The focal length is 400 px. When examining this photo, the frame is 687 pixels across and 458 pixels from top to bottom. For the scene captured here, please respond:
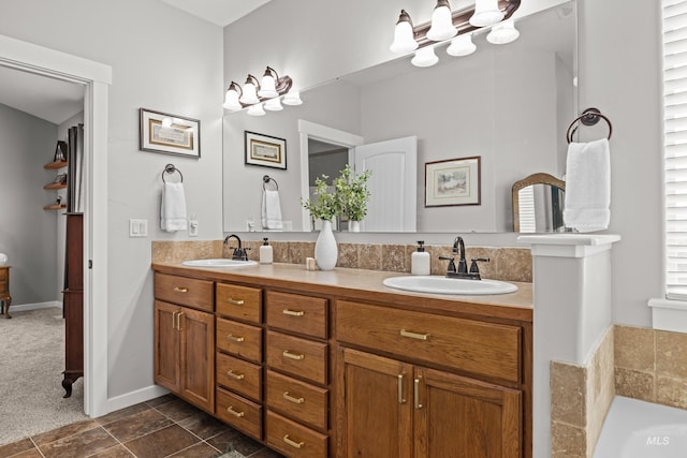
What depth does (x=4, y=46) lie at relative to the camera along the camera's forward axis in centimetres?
213

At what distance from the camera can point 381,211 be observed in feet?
7.26

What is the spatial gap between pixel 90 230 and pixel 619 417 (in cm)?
276

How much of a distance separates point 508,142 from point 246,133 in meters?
1.92

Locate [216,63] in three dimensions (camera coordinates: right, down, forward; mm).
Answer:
(-983, -1278, 3125)

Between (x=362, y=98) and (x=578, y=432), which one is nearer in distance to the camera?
(x=578, y=432)

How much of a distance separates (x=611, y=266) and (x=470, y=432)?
0.78 m

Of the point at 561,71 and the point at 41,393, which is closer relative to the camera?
the point at 561,71

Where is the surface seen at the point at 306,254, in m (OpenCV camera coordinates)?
(-0.24, 0.17, 2.62)

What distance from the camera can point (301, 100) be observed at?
264 centimetres

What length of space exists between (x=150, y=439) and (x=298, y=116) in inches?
81.3

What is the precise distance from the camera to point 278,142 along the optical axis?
278cm

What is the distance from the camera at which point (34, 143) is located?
569 cm

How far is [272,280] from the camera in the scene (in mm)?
1878

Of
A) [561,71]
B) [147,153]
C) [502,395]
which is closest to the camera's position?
[502,395]

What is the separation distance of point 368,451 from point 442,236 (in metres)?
1.00

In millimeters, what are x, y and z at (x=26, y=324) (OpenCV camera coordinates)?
(-3690, 1111, 4703)

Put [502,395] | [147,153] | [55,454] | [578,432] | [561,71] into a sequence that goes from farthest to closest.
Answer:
[147,153] > [55,454] > [561,71] > [502,395] > [578,432]

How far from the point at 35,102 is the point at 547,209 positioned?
19.7 feet

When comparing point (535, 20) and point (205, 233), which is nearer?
point (535, 20)

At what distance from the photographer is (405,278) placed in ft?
5.80

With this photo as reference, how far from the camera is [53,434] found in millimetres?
2209

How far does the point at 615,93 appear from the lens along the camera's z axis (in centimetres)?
146
